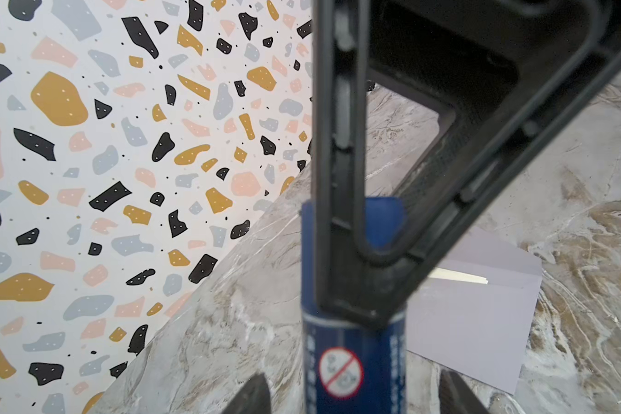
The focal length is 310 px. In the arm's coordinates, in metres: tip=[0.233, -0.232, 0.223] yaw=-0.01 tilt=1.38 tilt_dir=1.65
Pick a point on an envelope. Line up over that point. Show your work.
Envelope: pixel (474, 328)
Going straight down, the gripper lands at: (352, 396)
Error right in the picture: about 0.037 m
Error up in the picture: about 0.130 m
Picture right, in the arm's axes = (cos(yaw), sin(yaw)) = (cos(-0.01), sin(-0.01)) = (1.000, -0.010)
Picture up, in the arm's axes = (-sin(yaw), cos(yaw)) = (0.010, 1.000)
Move = error right * picture right + error up * picture up = 0.037 * (1.000, -0.010) + 0.130 * (0.010, 1.000) = (0.038, 0.130) m
New position = tip + move = (0.233, -0.232) + (0.038, 0.130) = (0.271, -0.102) m
Distance to move = sqrt(0.038^2 + 0.130^2) = 0.135 m
Lined up already (within 0.02 m)? 0.135 >= 0.02, so no
